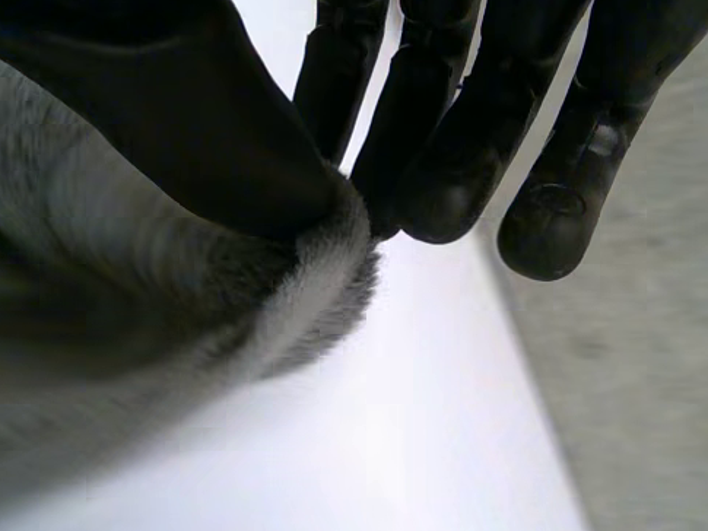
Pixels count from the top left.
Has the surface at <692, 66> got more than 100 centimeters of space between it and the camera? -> nope
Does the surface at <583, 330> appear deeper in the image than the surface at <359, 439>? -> yep
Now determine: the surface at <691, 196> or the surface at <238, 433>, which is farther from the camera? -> surface at <691, 196>
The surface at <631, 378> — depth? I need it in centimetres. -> 57.1
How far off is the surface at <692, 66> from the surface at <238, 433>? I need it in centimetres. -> 53.1
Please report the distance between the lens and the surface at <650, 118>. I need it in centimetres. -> 56.2
